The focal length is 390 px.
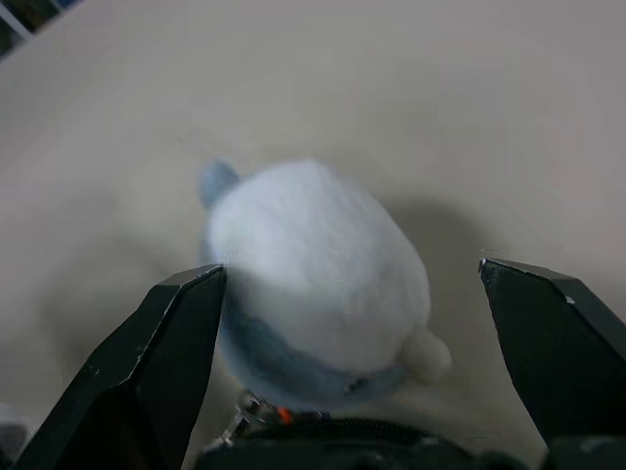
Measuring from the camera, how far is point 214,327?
3.57 inches

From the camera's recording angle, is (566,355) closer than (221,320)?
Yes

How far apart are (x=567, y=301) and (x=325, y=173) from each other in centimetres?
6.2

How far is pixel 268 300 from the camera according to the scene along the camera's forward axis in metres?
0.092

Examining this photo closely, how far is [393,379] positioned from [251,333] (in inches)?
1.45

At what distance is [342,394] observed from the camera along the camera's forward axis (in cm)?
9.2

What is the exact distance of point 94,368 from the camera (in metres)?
0.061

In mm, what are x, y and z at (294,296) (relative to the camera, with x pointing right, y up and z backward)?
(-3, -14, -90)

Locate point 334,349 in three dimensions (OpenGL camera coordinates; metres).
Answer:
(0.006, -0.026, -0.088)

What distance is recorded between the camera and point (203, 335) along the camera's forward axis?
84mm

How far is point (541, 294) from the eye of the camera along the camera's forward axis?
0.077m

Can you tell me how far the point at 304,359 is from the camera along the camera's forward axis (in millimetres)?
89

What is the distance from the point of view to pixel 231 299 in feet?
0.321

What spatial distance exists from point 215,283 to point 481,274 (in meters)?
0.069

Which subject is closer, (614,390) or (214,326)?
(614,390)

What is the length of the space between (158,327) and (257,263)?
3.3 cm

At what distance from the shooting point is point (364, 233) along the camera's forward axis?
0.311ft

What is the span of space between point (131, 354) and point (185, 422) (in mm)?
21

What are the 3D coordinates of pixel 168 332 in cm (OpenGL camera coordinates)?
(-2.4, -1.7, -6.8)

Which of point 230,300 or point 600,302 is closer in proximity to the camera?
point 600,302
